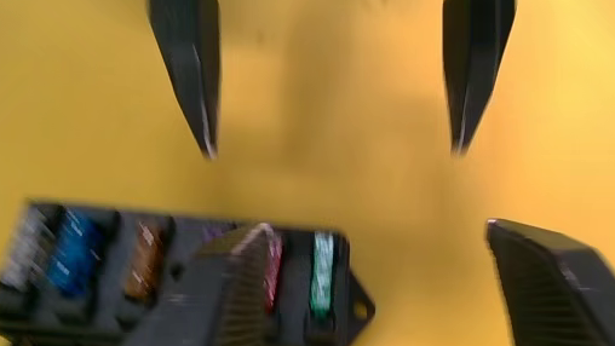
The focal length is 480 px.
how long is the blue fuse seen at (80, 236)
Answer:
2.3 centimetres.
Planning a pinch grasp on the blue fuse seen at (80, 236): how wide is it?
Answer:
1.2 centimetres.
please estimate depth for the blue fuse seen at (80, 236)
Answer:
13.2 centimetres.
